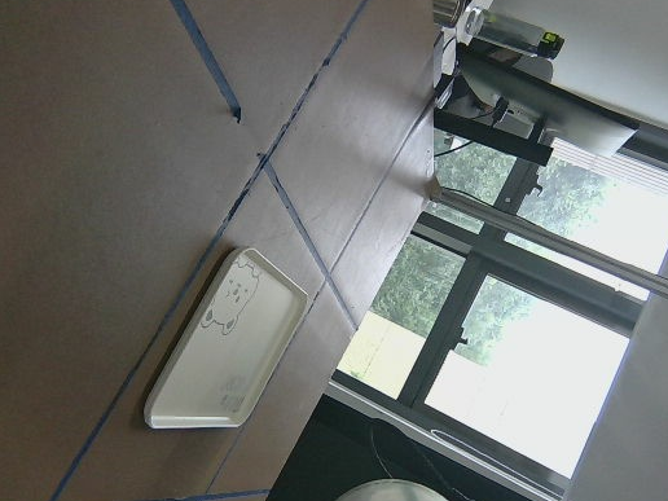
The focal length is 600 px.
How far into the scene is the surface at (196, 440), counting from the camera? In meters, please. 0.788
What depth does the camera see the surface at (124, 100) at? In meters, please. 0.425
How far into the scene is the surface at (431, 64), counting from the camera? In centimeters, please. 104.2
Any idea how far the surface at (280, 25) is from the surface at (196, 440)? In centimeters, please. 52.6
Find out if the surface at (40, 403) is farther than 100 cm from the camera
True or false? false
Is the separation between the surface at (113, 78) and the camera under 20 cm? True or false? false
